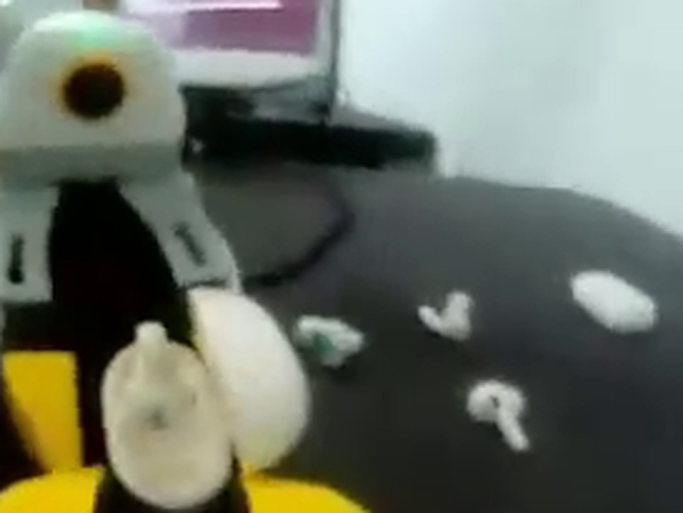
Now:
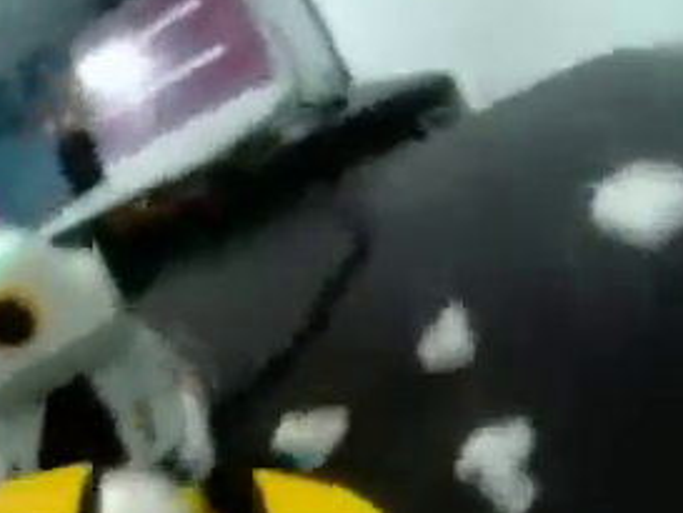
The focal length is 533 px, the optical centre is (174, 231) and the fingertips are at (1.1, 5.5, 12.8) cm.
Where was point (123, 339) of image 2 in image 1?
[173, 167]
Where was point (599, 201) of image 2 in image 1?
[579, 282]
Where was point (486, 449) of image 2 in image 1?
[497, 393]
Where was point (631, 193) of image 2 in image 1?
[605, 289]
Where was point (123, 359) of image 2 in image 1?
[168, 183]
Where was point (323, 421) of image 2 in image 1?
[344, 331]
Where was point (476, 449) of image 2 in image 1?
[487, 392]
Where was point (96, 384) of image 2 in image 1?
[127, 195]
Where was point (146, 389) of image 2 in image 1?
[192, 218]
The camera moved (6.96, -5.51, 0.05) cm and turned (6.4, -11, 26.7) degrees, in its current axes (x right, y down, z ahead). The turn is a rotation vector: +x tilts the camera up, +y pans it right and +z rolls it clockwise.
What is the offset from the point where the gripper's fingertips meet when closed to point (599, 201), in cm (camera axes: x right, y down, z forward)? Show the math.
Match in image 1: (579, 282)
Lens distortion: too large to triangulate
Estimated depth ≈ 20.9 cm
Right of the camera ≈ 21.8 cm
Down from the camera ≈ -1.5 cm
Offset = (right, down, depth) − fingertips = (21.8, -1.5, 20.9) − (1.1, 5.5, 12.8) = (20.7, -7.0, 8.1) cm
Would closing now pinch that exact spot? no
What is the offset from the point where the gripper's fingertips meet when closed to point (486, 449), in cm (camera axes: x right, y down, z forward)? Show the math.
Match in image 1: (497, 393)
Lens distortion: too large to triangulate
Estimated depth ≈ 13.3 cm
Right of the camera ≈ 9.6 cm
Down from the camera ≈ 6.7 cm
Offset = (right, down, depth) − fingertips = (9.6, 6.7, 13.3) − (1.1, 5.5, 12.8) = (8.5, 1.2, 0.5) cm
Would closing now pinch that exact spot? no
